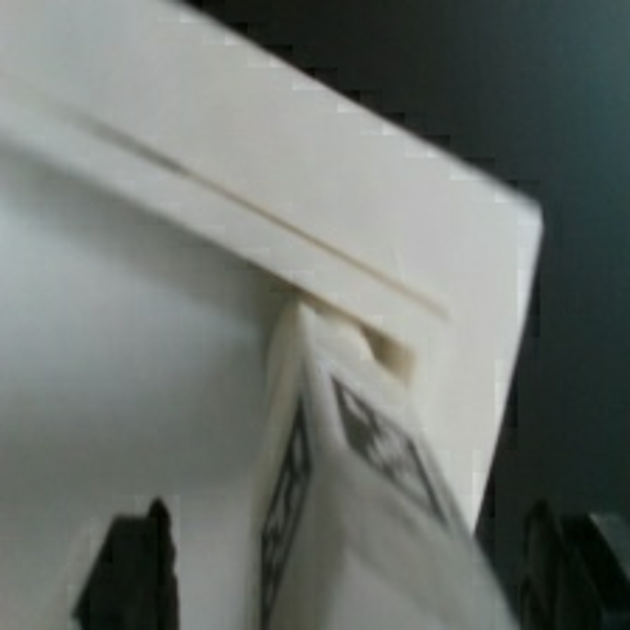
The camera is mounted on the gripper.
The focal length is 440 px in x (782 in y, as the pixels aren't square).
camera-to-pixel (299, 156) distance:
4.2in
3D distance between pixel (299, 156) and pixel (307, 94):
0.3in
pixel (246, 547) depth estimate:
5.9in
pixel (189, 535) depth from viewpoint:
5.7in
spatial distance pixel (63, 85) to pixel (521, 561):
6.6in
